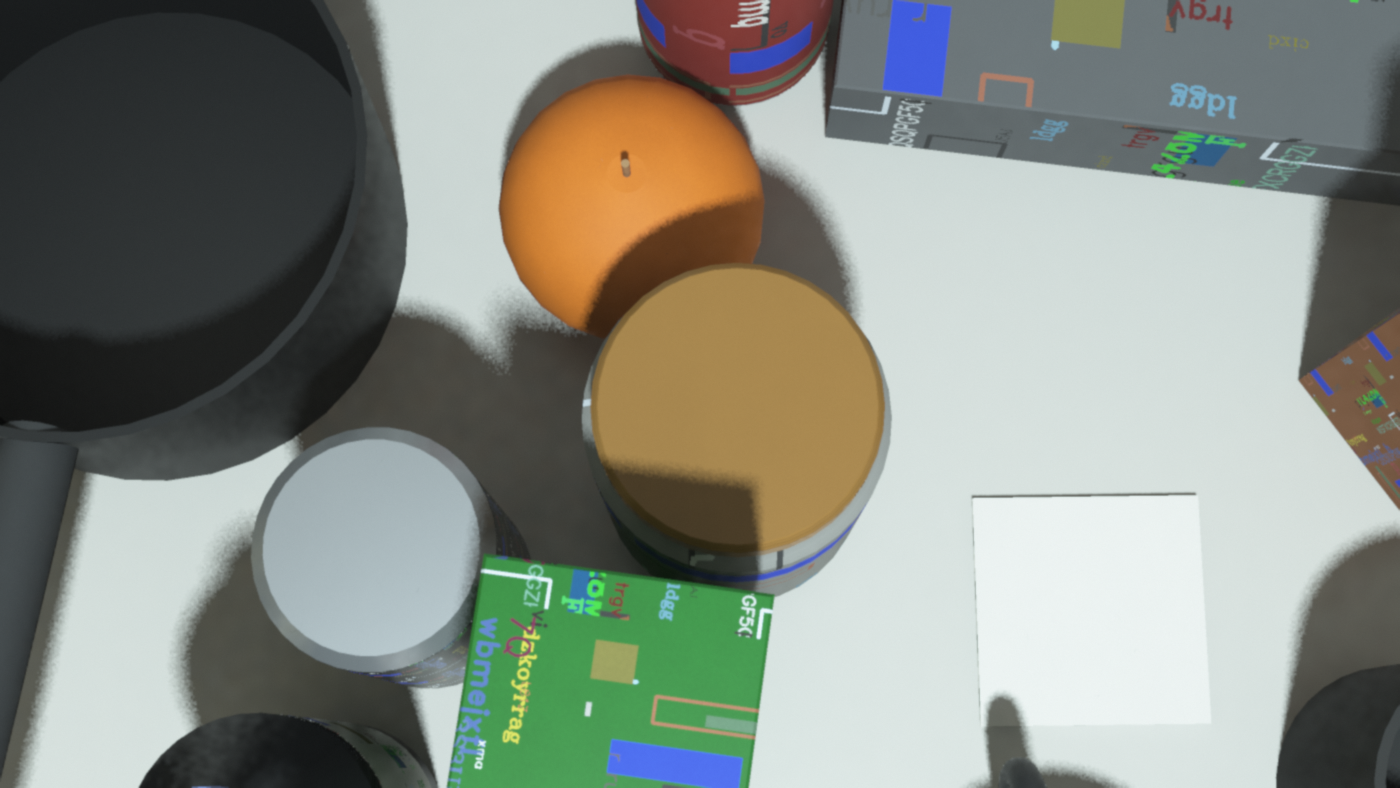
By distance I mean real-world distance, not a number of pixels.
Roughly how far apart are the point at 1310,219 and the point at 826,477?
0.242m

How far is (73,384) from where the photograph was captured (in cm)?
65.9

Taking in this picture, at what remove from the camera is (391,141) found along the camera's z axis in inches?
26.70

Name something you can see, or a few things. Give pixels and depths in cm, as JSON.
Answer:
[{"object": "tile", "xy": [1090, 611], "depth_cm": 64.4}, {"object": "can", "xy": [379, 555], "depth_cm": 53.0}]

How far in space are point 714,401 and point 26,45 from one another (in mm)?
299

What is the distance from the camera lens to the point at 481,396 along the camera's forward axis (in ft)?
2.171

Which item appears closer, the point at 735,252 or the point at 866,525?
the point at 735,252

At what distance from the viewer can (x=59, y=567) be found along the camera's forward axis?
65.2cm

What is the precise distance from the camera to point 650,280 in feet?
1.970

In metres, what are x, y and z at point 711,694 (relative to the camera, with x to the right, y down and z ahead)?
(0.003, 0.067, 0.443)

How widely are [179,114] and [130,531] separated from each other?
14.2cm

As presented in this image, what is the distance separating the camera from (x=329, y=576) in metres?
0.529

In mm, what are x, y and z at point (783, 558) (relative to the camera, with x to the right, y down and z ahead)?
(22, 44, 536)

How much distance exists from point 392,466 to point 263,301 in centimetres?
15.3

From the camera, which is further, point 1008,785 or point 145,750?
point 145,750

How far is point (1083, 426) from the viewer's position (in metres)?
0.659

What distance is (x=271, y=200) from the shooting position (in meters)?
0.671

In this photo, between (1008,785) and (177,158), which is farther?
(177,158)
